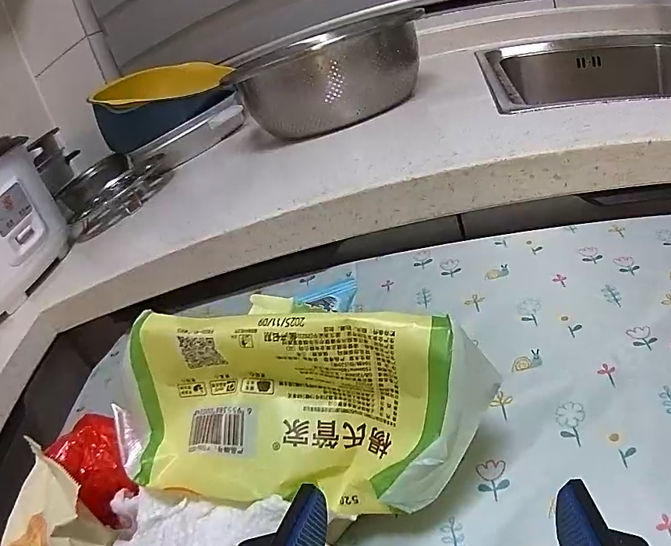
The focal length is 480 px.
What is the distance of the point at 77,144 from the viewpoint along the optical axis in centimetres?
101.7

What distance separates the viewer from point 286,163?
0.54 m

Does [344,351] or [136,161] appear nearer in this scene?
[344,351]

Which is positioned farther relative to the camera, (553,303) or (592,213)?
(592,213)

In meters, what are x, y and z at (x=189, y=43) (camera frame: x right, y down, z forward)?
(-0.333, -0.502, 0.933)

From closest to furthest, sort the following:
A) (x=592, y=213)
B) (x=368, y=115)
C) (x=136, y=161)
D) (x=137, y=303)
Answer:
(x=592, y=213) < (x=137, y=303) < (x=368, y=115) < (x=136, y=161)

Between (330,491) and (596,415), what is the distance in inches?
5.62

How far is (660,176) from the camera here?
326 mm

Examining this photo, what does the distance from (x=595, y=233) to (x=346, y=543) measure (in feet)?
0.97

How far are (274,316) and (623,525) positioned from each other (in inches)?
7.00

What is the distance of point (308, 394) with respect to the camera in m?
0.21

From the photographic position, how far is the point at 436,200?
38.5 centimetres

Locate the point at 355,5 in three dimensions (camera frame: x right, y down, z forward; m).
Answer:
(0.010, -0.529, 0.851)

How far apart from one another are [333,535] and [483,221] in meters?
0.29

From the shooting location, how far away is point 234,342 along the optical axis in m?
0.20

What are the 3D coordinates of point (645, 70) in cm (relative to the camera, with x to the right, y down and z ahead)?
(50.7, -39.2, 67.5)

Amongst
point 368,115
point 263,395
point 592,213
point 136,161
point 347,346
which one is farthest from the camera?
point 136,161

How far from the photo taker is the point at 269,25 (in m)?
0.90

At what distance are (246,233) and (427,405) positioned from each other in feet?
0.96

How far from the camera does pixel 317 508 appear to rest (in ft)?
0.35

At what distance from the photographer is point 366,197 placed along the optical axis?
0.40 m

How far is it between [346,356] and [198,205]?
1.351 ft

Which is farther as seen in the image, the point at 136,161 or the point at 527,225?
the point at 136,161
